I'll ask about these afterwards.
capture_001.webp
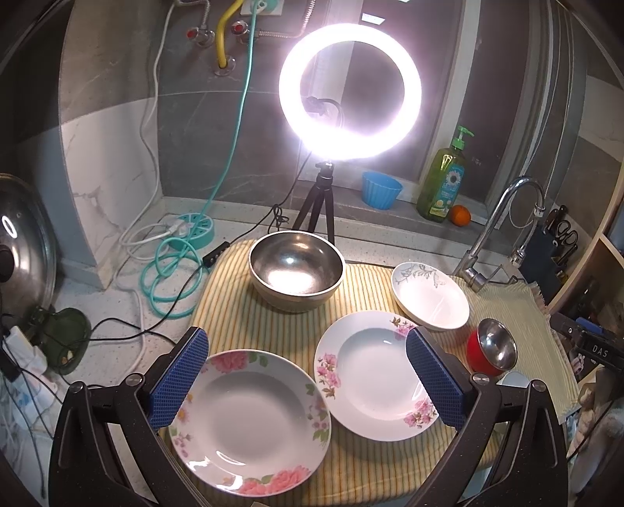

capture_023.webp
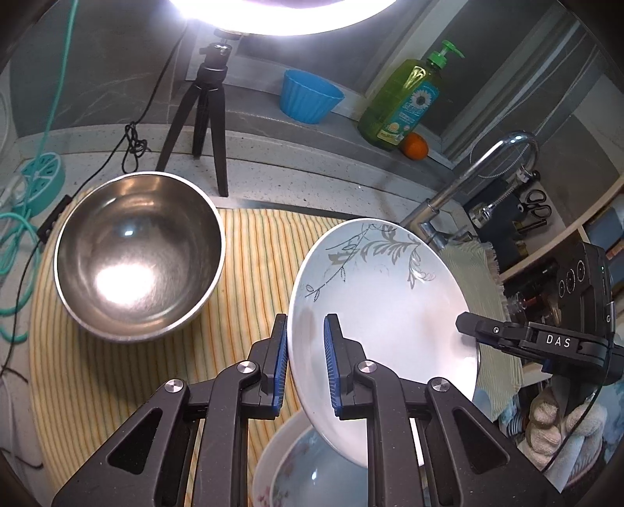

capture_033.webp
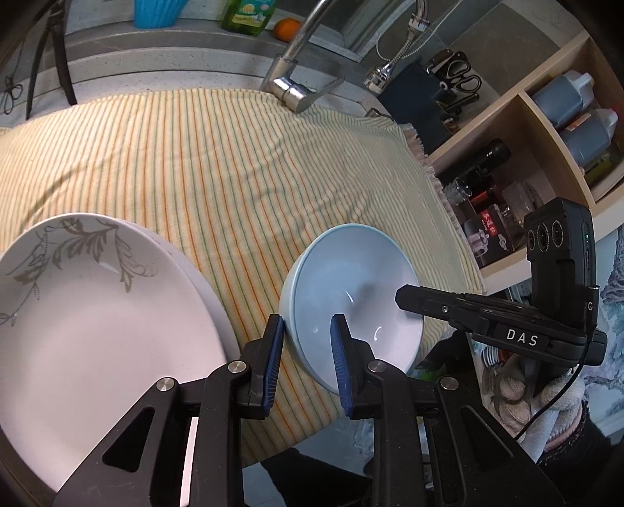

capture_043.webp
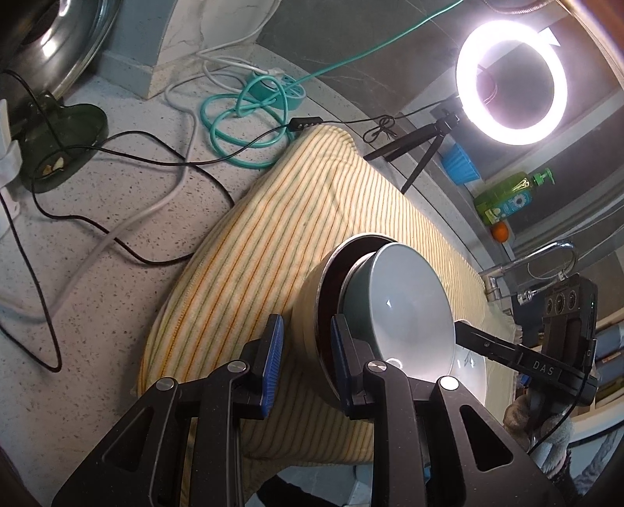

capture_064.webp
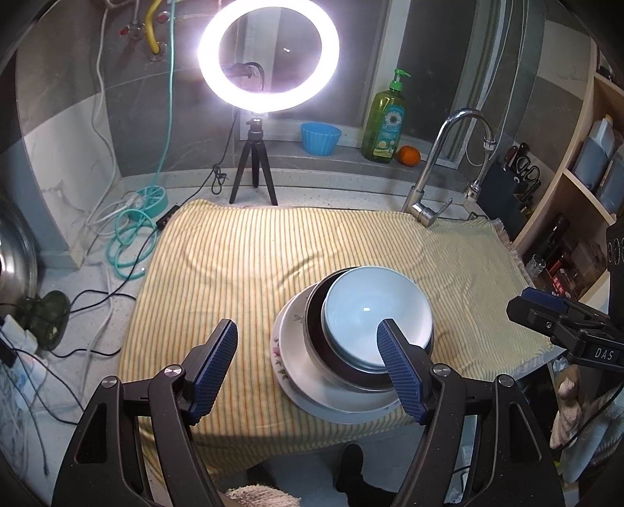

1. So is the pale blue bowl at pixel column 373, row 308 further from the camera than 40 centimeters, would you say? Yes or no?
no
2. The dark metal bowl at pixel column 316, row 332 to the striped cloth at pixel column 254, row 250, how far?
~23.5 centimeters
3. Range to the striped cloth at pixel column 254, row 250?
~41.2 centimeters
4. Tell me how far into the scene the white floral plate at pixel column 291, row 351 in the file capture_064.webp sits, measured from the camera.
~25.9 centimeters
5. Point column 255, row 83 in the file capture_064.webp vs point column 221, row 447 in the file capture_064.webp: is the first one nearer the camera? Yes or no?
no
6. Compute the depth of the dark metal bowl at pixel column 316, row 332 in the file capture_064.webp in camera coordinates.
~21.7 centimeters
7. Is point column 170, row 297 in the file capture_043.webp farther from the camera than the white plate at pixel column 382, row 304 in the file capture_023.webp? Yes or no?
no
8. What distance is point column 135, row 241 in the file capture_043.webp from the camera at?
~17.2 centimeters
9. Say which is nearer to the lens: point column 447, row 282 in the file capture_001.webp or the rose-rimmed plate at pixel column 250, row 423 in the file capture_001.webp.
the rose-rimmed plate at pixel column 250, row 423 in the file capture_001.webp
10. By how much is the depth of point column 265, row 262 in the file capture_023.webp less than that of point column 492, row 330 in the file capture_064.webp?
9.6 centimeters
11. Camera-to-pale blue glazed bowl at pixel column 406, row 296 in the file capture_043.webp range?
~15.2 centimeters
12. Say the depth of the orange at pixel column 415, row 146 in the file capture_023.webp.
~46.6 centimeters
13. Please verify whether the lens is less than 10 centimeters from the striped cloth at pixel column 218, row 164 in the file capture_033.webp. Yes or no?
no
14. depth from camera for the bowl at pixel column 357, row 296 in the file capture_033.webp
~17.4 centimeters
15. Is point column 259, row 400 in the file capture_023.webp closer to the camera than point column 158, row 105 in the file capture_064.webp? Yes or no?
yes
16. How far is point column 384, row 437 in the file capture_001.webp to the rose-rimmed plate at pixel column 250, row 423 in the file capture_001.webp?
~15.8 centimeters
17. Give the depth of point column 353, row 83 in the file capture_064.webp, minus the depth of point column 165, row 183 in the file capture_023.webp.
37.6 centimeters
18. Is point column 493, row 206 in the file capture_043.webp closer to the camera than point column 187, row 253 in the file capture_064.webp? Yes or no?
no
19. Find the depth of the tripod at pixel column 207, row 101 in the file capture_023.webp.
~21.0 centimeters
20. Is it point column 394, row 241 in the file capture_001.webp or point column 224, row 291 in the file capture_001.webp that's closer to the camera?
point column 224, row 291 in the file capture_001.webp
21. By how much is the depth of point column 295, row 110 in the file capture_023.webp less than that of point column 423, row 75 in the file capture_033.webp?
8.6 centimeters
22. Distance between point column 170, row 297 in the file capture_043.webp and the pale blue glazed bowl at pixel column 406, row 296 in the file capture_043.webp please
~16.7 centimeters
